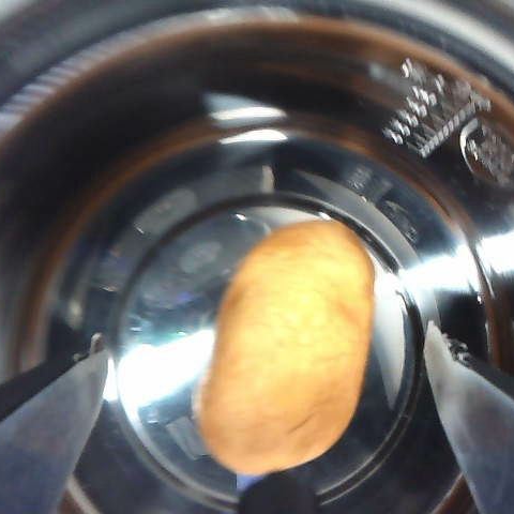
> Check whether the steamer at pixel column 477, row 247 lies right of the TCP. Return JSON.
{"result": true}
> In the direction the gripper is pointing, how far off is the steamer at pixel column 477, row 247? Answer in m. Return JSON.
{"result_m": 0.052}
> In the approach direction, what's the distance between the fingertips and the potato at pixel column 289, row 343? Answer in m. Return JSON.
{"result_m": 0.006}
